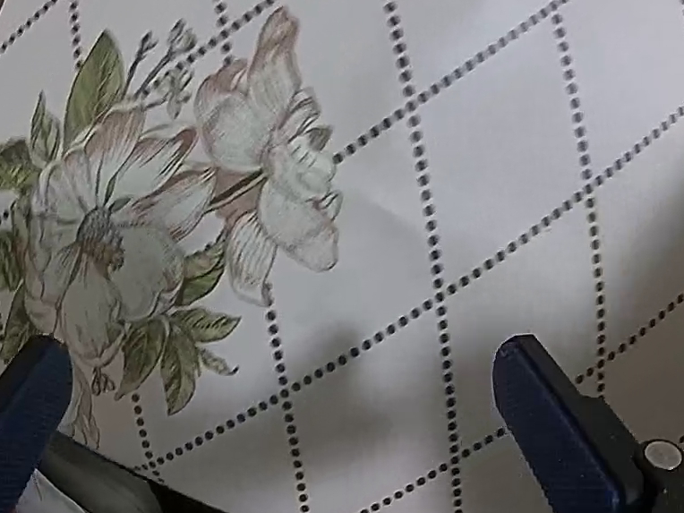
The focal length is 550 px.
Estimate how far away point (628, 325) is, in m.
0.16
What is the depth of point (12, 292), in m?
0.20
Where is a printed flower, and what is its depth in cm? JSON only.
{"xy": [258, 117], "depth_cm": 18.3}
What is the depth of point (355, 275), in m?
0.18
